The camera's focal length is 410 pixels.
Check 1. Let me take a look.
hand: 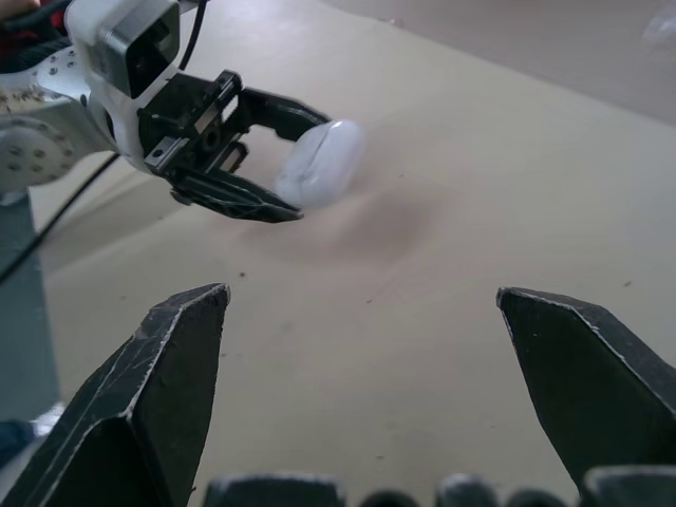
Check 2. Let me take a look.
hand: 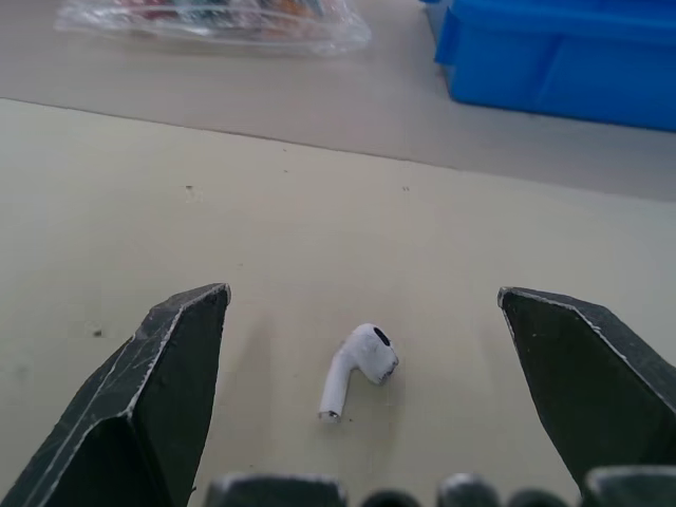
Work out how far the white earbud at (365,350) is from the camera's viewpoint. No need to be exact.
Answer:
5 in
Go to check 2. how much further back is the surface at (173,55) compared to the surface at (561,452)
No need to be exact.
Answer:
7 in
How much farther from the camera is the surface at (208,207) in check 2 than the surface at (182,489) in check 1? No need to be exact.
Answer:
4 in
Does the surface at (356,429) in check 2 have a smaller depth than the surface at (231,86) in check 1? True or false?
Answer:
true
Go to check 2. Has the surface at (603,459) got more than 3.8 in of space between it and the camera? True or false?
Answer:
false
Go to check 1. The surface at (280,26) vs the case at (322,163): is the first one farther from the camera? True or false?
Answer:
true
